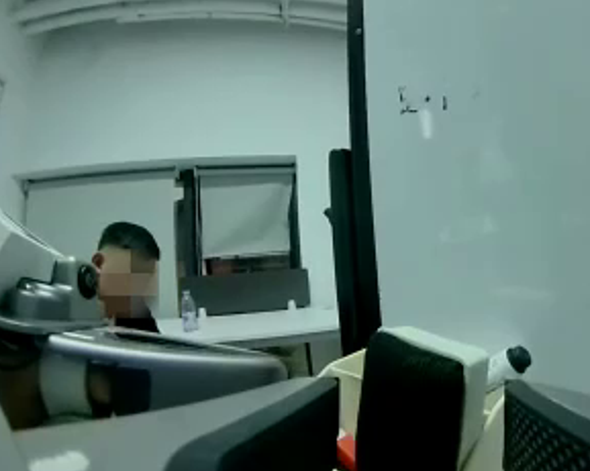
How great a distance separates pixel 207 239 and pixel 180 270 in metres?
0.299

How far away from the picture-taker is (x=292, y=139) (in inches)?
86.92

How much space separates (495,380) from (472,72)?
0.193 metres

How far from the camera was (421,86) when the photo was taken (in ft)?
0.651

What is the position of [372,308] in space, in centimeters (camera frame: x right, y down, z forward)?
(5.9, 5.9, 23.8)

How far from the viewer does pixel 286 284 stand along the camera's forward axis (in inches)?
81.79

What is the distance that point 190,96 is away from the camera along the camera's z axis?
220.3 cm

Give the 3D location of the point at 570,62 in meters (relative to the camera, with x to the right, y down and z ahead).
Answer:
(0.141, -0.101, 0.108)

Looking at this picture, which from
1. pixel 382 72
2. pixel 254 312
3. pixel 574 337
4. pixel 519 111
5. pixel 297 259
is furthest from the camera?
pixel 297 259

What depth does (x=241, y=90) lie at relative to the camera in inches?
86.63

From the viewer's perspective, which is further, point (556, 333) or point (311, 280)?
point (311, 280)

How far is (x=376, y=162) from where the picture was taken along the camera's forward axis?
23.7cm

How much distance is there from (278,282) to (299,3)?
6.229ft

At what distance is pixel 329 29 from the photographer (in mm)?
2178

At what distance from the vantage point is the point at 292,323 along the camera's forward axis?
64.86 inches

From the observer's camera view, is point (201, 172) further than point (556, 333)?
Yes

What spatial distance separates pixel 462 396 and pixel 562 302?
0.293 ft

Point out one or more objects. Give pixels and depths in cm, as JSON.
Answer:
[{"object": "eraser", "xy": [415, 416], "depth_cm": 11.1}]
